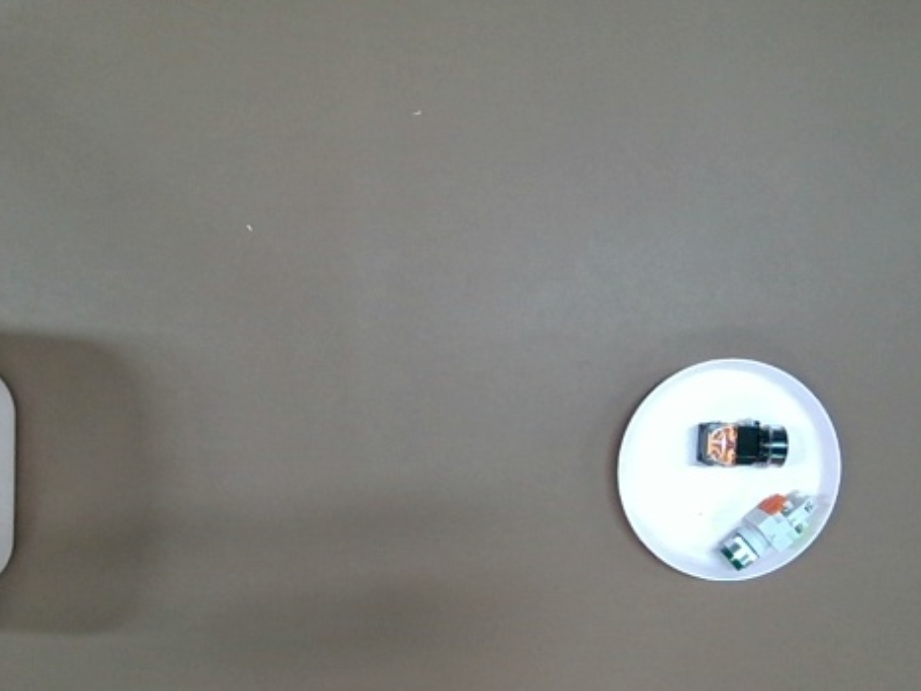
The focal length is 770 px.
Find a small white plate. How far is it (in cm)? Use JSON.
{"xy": [685, 506], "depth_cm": 64.6}
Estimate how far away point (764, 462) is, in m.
0.623
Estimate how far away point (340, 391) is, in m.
0.642
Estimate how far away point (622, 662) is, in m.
0.662
